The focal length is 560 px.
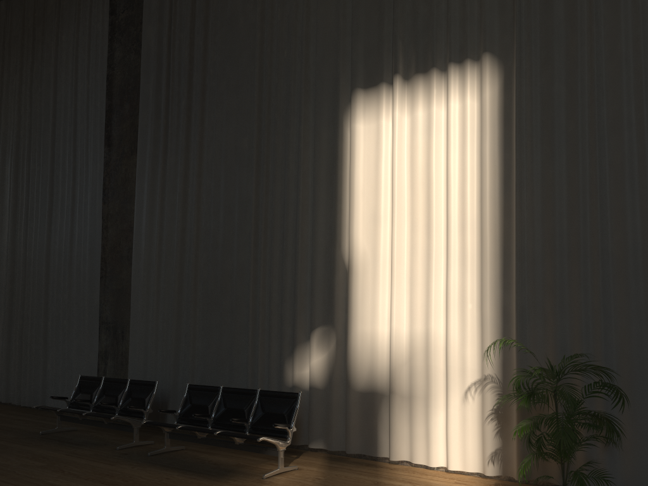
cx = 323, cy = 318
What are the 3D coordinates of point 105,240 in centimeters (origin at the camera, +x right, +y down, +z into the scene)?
(-382, -136, 975)

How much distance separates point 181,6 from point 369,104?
4.14m

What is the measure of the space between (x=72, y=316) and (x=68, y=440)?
317 cm

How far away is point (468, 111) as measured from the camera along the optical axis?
19.4 ft

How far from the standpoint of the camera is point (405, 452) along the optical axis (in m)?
6.20

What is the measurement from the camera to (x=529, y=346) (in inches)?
216

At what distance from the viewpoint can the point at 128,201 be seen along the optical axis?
9.44 meters

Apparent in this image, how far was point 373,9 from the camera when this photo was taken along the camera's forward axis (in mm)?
6675

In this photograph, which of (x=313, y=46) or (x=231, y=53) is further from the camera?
(x=231, y=53)

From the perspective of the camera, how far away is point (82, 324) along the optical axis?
977 cm

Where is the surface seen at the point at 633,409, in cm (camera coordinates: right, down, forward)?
(274, 81, 494)

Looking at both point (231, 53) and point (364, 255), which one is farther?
point (231, 53)

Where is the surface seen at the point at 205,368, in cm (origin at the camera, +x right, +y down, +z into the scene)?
(-169, 72, 797)

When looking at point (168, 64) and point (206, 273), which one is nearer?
point (206, 273)

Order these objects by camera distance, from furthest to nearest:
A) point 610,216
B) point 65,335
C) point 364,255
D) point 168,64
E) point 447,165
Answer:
point 65,335, point 168,64, point 364,255, point 447,165, point 610,216

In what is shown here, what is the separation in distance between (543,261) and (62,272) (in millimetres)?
8410

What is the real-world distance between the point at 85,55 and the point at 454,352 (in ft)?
28.7

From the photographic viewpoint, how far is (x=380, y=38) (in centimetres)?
658

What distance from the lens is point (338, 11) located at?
693 cm

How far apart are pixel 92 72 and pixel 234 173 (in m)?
4.26

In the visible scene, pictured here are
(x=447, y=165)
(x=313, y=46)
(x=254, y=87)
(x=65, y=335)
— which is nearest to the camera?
(x=447, y=165)

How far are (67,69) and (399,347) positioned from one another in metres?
8.61

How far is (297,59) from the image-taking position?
731 centimetres
